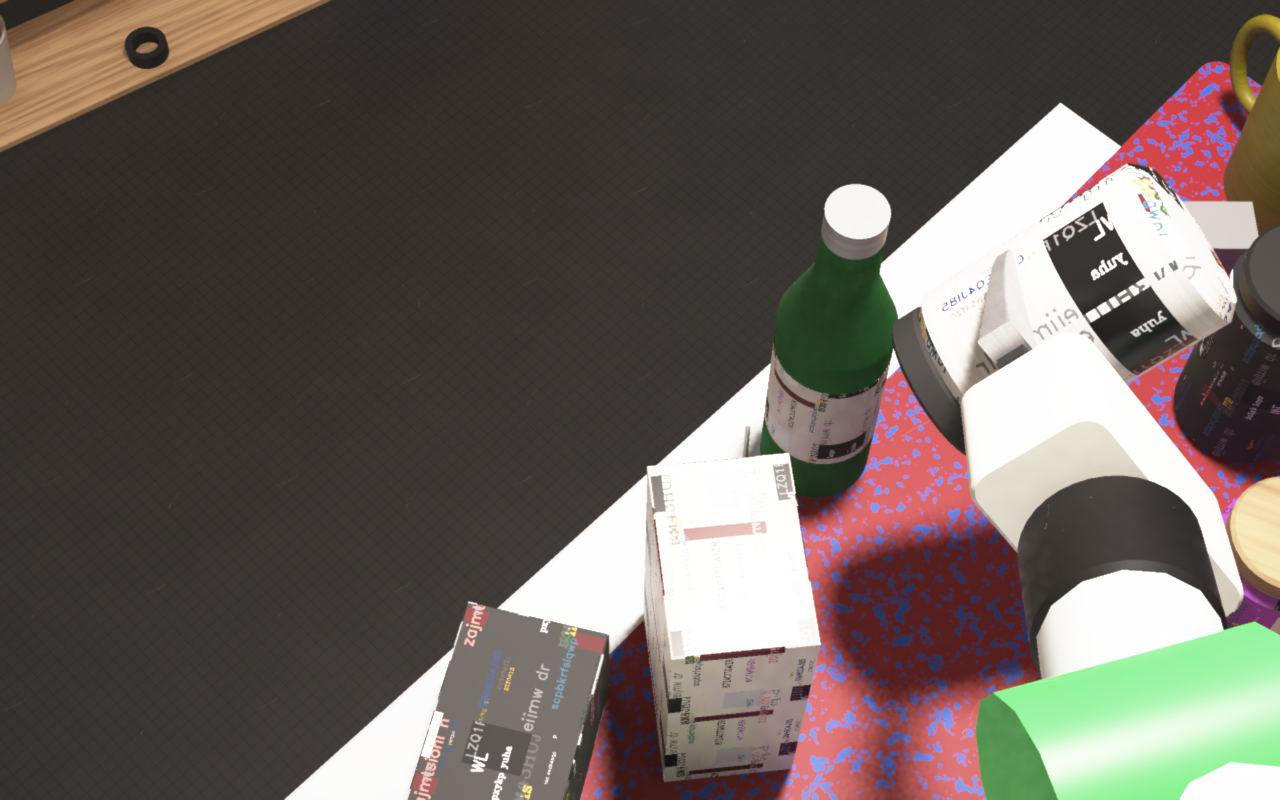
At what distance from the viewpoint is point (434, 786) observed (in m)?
0.932

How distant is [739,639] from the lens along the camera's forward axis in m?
0.870

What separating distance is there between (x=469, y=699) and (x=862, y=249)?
284 mm

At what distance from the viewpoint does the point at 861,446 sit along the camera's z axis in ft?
3.462

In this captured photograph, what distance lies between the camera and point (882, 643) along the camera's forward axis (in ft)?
3.442

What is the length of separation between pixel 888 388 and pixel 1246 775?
555 millimetres

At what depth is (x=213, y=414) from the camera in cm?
215.4

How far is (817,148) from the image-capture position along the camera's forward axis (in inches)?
91.94

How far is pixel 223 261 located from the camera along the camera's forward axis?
225.1 cm

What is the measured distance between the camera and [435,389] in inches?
85.51

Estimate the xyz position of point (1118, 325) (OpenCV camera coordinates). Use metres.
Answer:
(0.200, -0.031, 0.833)

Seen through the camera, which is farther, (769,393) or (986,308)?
(769,393)

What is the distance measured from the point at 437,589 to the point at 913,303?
1.006m

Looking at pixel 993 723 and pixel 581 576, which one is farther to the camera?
pixel 581 576

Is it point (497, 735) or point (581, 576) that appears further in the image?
point (581, 576)

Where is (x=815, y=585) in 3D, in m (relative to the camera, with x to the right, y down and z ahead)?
(0.094, 0.099, 1.065)

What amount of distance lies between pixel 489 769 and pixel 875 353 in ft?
0.892

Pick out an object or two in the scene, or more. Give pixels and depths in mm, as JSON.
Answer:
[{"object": "box", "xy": [727, 615], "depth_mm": 875}, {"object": "jar", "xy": [1081, 282], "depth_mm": 833}]
